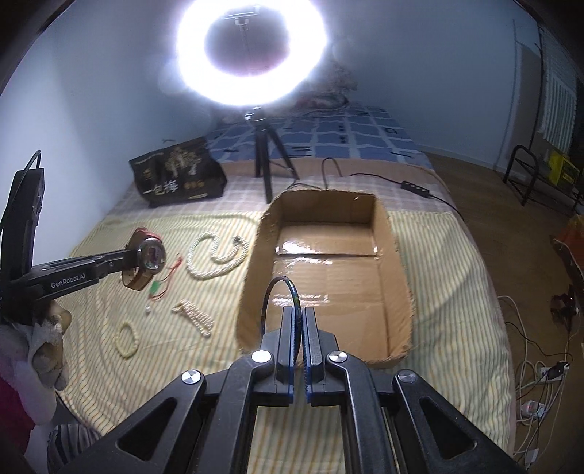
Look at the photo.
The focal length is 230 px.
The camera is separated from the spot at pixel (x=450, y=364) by eight inches.
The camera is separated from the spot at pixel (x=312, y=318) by four inches.
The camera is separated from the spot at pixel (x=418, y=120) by fifty-one inches.
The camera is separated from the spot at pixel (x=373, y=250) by thirteen inches.
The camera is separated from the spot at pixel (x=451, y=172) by forty-nine inches.
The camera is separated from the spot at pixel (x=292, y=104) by thirty-nine inches.
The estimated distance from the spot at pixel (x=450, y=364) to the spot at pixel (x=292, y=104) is forty-eight inches.
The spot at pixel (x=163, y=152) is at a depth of sixteen inches.
